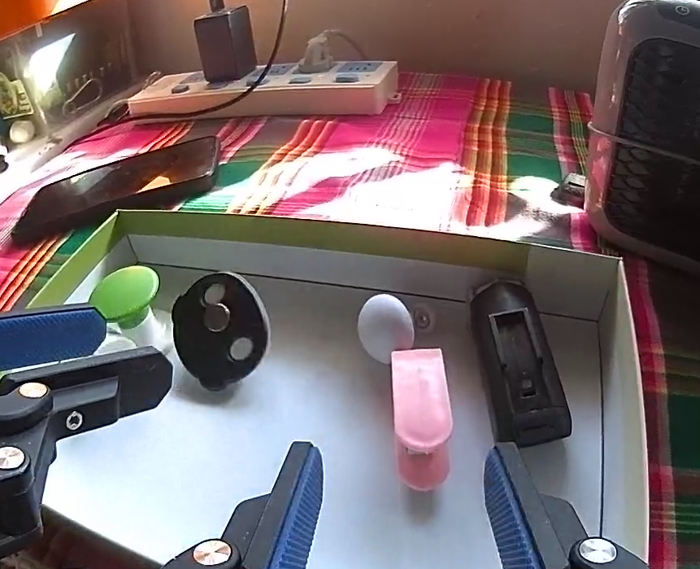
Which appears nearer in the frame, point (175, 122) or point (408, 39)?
point (175, 122)

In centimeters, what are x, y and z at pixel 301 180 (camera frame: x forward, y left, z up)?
(30.4, 3.0, 6.4)

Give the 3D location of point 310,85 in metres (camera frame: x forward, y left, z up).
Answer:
(0.384, 0.035, 0.161)

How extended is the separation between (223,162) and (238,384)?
8.10 inches

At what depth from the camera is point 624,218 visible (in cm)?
21.2

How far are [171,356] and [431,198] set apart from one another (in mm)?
163

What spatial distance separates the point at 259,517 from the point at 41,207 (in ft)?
1.086

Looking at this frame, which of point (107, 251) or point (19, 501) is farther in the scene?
point (107, 251)

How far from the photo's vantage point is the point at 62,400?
105mm

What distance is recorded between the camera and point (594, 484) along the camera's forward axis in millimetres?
141

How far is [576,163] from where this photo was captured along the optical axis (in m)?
0.309

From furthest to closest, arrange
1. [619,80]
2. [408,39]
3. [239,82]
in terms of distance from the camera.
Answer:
[408,39], [239,82], [619,80]

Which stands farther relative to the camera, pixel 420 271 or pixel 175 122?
pixel 175 122

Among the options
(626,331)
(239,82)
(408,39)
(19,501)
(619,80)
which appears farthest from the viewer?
(408,39)

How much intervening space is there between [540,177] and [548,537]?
0.259 m

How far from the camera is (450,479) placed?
0.152 meters

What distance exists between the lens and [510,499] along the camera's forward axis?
3.50 inches

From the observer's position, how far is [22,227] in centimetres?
30.3

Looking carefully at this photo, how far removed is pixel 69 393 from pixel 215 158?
0.245m

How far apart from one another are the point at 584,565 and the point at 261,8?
23.42 inches

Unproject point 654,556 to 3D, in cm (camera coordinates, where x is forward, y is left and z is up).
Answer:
(12.0, -9.5, -8.5)

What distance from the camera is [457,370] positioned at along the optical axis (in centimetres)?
18.4

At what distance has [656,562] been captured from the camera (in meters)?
0.118
